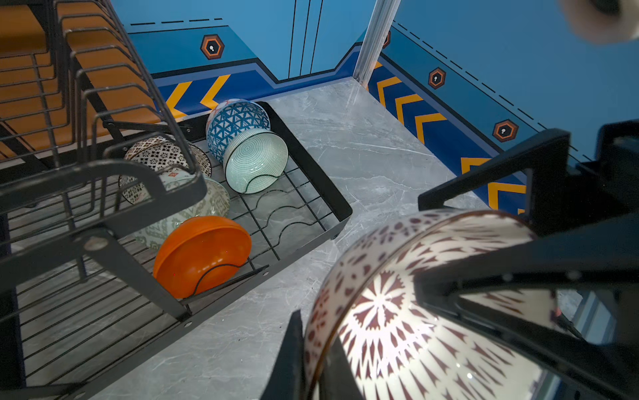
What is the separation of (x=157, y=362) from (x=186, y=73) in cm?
46.0

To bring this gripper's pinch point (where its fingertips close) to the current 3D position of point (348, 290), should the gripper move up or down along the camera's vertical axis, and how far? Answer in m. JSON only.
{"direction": "up", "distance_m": 0.025}

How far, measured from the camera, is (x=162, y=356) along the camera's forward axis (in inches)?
10.73

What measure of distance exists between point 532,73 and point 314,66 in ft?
1.559

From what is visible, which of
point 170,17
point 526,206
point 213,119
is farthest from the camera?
point 170,17

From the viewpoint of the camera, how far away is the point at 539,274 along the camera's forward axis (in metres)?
0.073

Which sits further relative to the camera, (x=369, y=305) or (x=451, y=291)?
(x=369, y=305)

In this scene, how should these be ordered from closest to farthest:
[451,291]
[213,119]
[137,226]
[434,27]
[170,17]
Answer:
[451,291] → [137,226] → [213,119] → [170,17] → [434,27]

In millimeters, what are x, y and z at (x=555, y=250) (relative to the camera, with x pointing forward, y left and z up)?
(69, -76, -16)

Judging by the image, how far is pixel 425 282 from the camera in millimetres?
95

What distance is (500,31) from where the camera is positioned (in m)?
0.446

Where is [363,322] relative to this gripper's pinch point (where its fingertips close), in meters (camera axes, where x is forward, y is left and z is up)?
(0.024, -0.028, -0.011)

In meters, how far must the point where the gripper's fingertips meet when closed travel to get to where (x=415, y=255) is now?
0.059

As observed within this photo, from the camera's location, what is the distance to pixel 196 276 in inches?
11.58

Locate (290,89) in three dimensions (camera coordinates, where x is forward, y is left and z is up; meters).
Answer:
(0.632, 0.061, 0.279)

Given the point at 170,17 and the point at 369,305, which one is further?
the point at 170,17

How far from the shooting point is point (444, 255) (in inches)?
4.20

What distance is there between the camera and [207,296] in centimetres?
30.9

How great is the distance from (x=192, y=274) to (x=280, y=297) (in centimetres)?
12.4

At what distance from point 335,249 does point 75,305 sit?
356 mm

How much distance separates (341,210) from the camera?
368 millimetres

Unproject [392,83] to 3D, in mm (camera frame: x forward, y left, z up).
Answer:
(671, -243, 315)

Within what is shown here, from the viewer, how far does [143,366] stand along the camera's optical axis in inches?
10.41

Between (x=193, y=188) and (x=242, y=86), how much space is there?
49.4 cm

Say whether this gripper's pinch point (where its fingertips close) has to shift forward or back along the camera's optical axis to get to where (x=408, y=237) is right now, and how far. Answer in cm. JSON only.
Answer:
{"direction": "back", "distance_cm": 2.7}

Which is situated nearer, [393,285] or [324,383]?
[324,383]

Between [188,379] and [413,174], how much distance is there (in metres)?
0.523
